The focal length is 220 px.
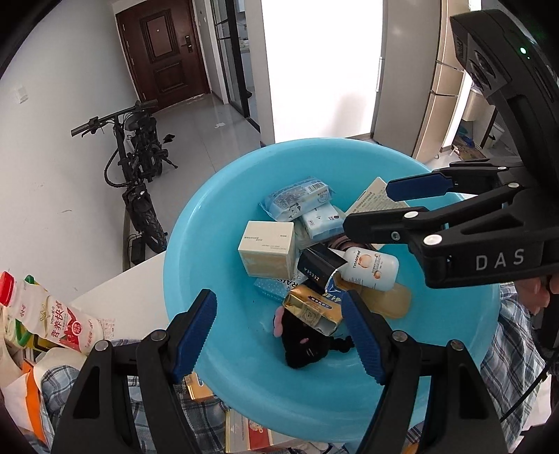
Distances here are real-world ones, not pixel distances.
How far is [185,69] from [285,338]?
157.31 inches

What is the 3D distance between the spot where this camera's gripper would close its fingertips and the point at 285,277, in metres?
0.10

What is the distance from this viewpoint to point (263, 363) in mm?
154

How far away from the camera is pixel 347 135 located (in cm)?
167.8

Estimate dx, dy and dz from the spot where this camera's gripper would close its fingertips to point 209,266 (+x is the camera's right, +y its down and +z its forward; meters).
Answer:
(-0.063, -0.007, 0.055)

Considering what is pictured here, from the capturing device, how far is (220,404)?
172 millimetres

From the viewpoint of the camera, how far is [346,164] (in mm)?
260

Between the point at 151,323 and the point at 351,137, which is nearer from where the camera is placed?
the point at 151,323

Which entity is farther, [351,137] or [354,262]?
[351,137]

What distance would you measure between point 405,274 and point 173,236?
0.878ft

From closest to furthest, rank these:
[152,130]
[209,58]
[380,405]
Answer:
[380,405]
[152,130]
[209,58]

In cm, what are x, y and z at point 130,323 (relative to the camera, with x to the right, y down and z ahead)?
(-22.0, 13.0, 24.1)

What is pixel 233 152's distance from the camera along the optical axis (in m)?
1.77

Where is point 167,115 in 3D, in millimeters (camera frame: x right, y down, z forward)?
(-1751, -1896, 2652)

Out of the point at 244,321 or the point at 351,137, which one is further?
the point at 351,137

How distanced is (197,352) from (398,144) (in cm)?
193.5

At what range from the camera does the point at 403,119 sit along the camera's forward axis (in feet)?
4.28

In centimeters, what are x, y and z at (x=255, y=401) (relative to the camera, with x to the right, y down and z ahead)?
(-1.3, 9.0, 9.0)

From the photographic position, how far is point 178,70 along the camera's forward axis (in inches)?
96.55

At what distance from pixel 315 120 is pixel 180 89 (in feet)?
9.42

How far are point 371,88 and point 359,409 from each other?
1943 mm

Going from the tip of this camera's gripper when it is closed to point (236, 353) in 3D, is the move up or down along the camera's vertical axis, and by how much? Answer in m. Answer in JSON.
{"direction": "down", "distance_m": 0.049}

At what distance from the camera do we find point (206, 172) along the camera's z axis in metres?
1.63

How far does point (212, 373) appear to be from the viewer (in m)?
0.10

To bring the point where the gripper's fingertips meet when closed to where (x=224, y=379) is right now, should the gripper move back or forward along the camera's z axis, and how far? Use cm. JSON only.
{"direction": "back", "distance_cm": 3.1}

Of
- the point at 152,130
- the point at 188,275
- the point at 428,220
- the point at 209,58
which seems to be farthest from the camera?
the point at 209,58

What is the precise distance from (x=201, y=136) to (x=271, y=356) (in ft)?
7.73
